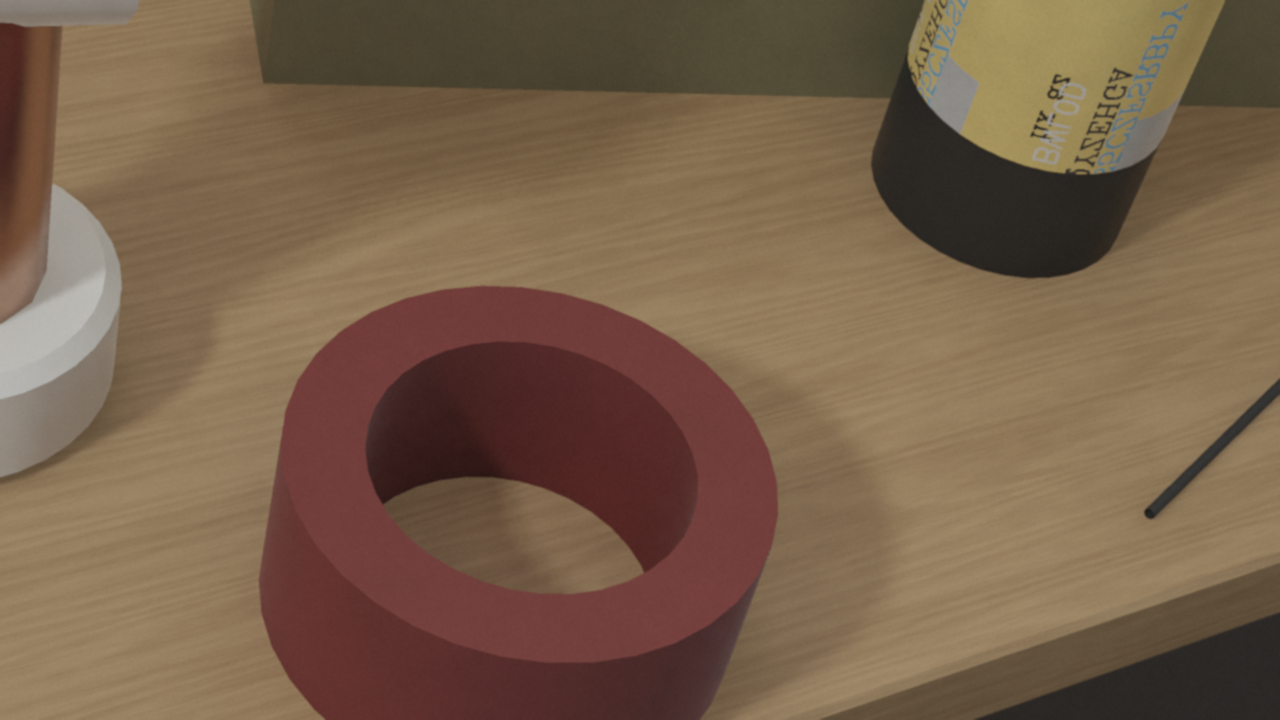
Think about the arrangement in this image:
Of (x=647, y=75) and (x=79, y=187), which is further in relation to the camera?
(x=647, y=75)

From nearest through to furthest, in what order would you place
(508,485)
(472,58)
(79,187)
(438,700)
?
(438,700)
(508,485)
(79,187)
(472,58)

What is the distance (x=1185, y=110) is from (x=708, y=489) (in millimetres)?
291

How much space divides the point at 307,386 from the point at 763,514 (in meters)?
0.107

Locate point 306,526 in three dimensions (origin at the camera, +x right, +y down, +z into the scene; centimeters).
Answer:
(-7.2, 3.6, 56.4)

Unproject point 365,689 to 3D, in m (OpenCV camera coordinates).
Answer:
(-0.060, 0.072, 0.573)

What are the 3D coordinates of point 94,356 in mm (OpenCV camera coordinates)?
(-127, -1, 614)

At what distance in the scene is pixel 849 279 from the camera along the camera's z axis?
2.395 feet

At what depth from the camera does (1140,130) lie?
0.715 meters

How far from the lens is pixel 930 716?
2.135ft

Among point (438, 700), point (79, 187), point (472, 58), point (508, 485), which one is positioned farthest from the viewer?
point (472, 58)

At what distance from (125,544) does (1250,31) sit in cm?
38.7

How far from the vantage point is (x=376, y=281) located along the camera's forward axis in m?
0.691

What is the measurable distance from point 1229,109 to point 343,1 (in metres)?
0.285

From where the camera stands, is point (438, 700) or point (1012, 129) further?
point (1012, 129)

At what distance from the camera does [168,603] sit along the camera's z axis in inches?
23.74

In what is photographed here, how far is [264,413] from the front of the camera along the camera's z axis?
0.650 metres

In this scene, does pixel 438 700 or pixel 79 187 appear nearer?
pixel 438 700

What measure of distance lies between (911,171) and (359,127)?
15.5 centimetres

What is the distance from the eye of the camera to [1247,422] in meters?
0.718

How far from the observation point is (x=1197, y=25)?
0.694m

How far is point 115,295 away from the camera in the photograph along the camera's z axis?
62.3cm
